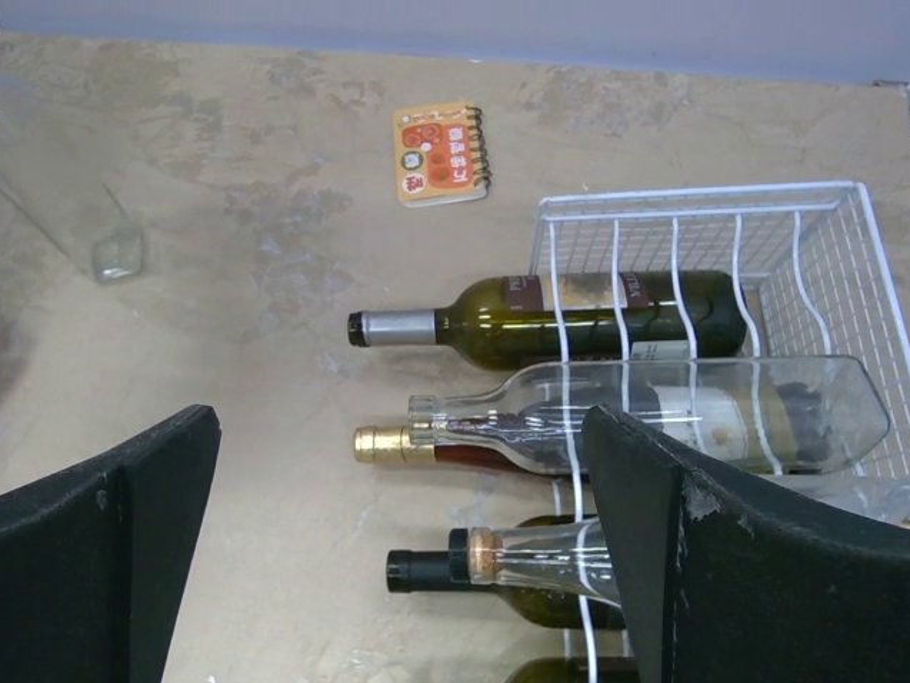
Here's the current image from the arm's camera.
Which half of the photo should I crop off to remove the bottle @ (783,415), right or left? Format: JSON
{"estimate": "right"}
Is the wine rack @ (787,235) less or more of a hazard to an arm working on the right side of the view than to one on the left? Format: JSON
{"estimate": "more"}
